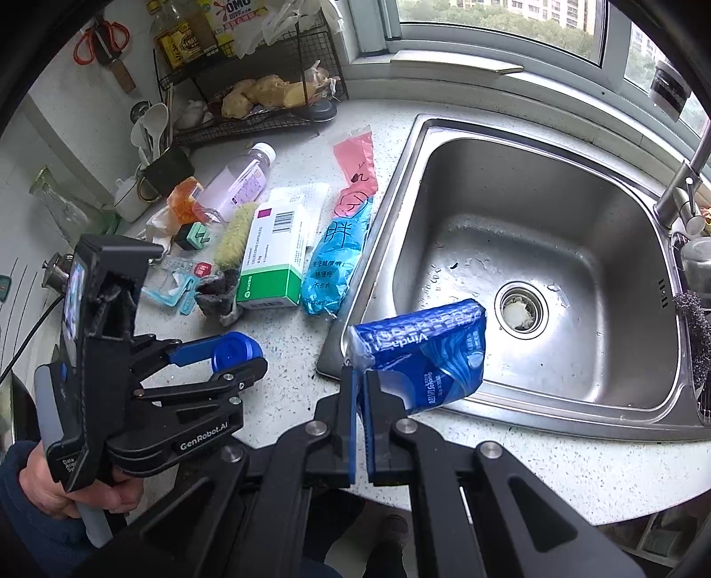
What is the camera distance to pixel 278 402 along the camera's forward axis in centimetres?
22.4

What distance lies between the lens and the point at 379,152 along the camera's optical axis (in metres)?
0.34

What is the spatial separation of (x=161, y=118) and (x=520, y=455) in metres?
0.70

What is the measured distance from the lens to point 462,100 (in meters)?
0.37

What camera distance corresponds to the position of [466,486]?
70 millimetres

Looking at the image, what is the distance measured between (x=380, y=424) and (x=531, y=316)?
1.500 feet

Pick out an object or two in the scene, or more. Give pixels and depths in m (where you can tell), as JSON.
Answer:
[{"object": "tap", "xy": [687, 178]}, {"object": "blue tissue pack", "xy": [427, 351], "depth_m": 0.127}]

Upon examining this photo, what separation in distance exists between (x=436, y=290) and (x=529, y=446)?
32.3 centimetres

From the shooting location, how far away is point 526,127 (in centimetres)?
33.1

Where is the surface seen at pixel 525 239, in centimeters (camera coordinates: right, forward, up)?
(33.8, 46.0, 12.7)

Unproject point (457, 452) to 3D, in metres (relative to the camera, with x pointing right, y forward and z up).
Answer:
(0.033, 0.077, -0.050)

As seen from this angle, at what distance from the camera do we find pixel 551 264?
17.14 inches

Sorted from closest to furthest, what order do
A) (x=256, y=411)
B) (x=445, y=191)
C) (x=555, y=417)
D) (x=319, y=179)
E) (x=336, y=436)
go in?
(x=336, y=436), (x=555, y=417), (x=256, y=411), (x=319, y=179), (x=445, y=191)

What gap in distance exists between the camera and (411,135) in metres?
0.34

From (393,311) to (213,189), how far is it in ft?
0.94

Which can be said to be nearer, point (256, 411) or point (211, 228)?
point (256, 411)

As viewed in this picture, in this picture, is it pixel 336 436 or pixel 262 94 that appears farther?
pixel 262 94

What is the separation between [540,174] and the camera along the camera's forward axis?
1.115ft
